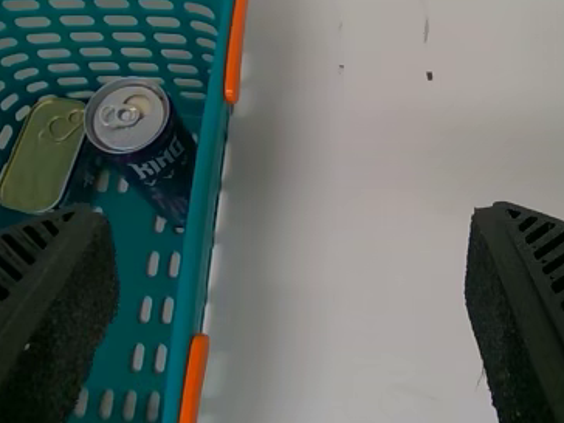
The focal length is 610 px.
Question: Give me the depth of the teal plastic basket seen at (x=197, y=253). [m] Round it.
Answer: It's about 0.29 meters away.

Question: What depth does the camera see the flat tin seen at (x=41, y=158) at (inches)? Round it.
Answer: 19 inches, roughly.

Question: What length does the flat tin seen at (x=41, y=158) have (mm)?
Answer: Best guess, 101 millimeters.

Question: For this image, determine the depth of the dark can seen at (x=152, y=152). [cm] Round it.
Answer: Around 38 centimeters.

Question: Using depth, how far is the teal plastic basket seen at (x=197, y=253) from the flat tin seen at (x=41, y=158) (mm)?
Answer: About 267 millimeters apart.

